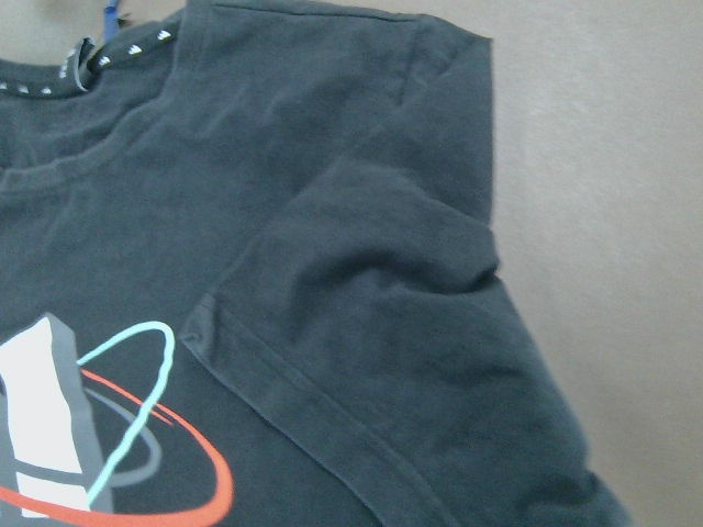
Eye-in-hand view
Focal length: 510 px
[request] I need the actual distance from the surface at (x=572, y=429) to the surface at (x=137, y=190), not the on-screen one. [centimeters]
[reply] 23.9 cm.
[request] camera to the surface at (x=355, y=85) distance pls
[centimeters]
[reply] 25.9 cm.
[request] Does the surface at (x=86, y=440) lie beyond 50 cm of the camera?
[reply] No.
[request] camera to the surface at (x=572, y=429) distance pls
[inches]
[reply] 6.6 in.
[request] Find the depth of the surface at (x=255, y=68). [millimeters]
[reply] 282 mm.
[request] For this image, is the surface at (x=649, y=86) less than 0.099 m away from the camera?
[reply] No.
